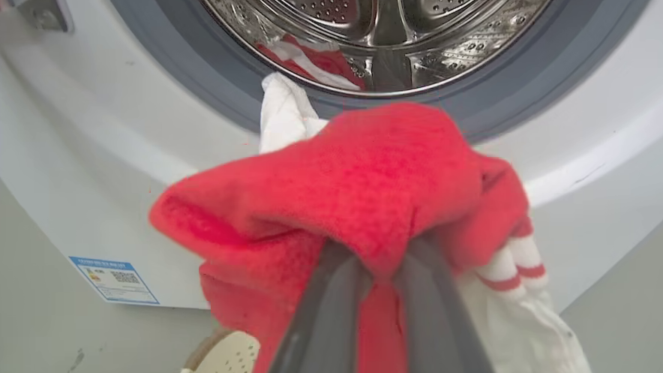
estimated depth of the surface at 153,302: 519 mm
depth of the surface at 643,345: 501 mm
range to the surface at 6,7: 224 mm
farther from viewpoint the surface at 584,14 vs the surface at 260,58: the surface at 260,58
the surface at 538,171 vs the surface at 473,4 farther: the surface at 473,4
the surface at 260,58 distance from the surface at 473,4: 397 mm
